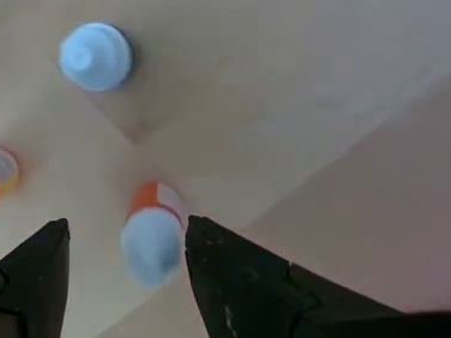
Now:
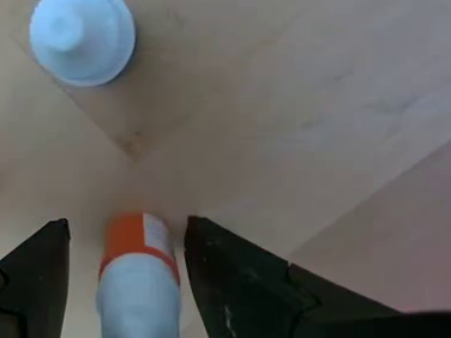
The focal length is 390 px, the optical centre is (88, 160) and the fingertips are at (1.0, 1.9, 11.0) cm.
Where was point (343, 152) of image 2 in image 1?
[297, 137]
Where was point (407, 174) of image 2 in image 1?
[346, 152]
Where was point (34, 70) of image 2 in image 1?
[62, 80]
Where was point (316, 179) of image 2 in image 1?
[277, 157]
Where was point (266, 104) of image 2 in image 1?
[237, 102]
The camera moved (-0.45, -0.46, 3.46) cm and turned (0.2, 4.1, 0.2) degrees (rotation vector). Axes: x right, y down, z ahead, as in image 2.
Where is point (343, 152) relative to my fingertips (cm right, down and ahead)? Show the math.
Match in image 1: (297, 137)
Lens distortion: small
Corrected for the turn = (297, 137) rotated by (-0.2, -4.1, -0.2) degrees = (262, 138)
Disparity in x = 262 - 343 = -81 px
Pixels from centre = 262 - 88 = 174 px
Depth = (focal length × move right - pixels from centre × move ahead) / disparity = (390 × (-0.45) - 174 × 3.46) / (-81) = (-175.5 - 602.04) / (-81) = -777.54 / (-81) = 9.6 cm
Right of the camera = (x - centre x) × depth / focal length = (343 - 88) × 9.6 / 390 = 6.3 cm
Down from the camera = (y - centre y) × depth / focal length = (152 - 160) × 9.6 / 390 = -0.2 cm
From the fingertips = (right, down, depth) - fingertips = (6.3, -0.2, 9.6) - (1.0, 1.9, 11.0) = (5.3, -2.1, -1.4) cm
Between the fingers? no
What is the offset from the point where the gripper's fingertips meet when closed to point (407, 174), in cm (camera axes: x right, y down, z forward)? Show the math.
Match in image 1: (346, 152)
Lens distortion: small
Corrected for the turn = (346, 152) rotated by (-0.2, -4.1, -0.2) degrees = (308, 153)
Disparity in x = 308 - 407 = -99 px
Pixels from centre = 308 - 88 = 220 px
Depth = (focal length × move right - pixels from centre × move ahead) / disparity = (390 × (-0.45) - 220 × 3.46) / (-99) = (-175.5 - 761.2) / (-99) = -936.7 / (-99) = 9.5 cm
Right of the camera ≈ 7.9 cm
Down from the camera ≈ 0.4 cm
From the fingertips = (right, down, depth) - fingertips = (7.9, 0.4, 9.5) - (1.0, 1.9, 11.0) = (6.9, -1.5, -1.5) cm
Between the fingers? no
